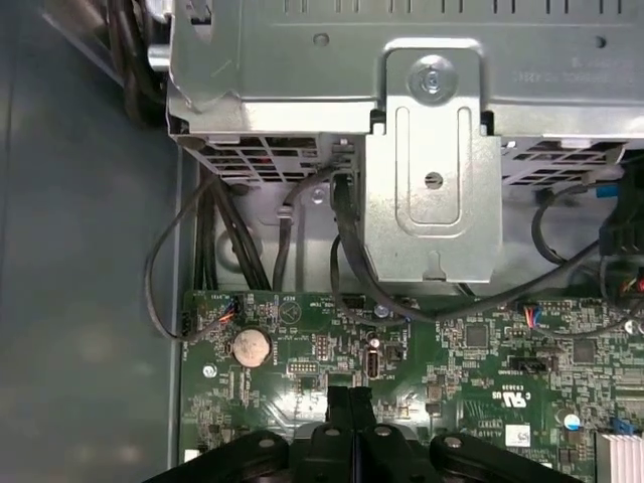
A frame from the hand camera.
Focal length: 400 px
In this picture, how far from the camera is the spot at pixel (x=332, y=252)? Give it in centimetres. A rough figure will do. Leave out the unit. 23
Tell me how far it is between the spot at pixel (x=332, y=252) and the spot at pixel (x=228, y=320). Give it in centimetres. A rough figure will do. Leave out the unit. 7
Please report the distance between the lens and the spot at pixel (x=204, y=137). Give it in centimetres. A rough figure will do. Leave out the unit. 15
